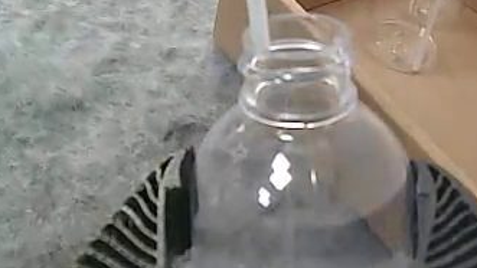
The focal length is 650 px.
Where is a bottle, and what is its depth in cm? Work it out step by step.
Position in the image: (303, 257)
Edges: (198, 201), (408, 201)
Span in pixels = 408 - 198 = 210 px
True span: about 3.9 cm
Depth = focal length * true span / span in pixels = 650 * 3.9 / 210 = 12.1 cm
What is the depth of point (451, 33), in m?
0.410
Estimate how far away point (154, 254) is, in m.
0.101
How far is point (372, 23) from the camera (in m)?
0.392
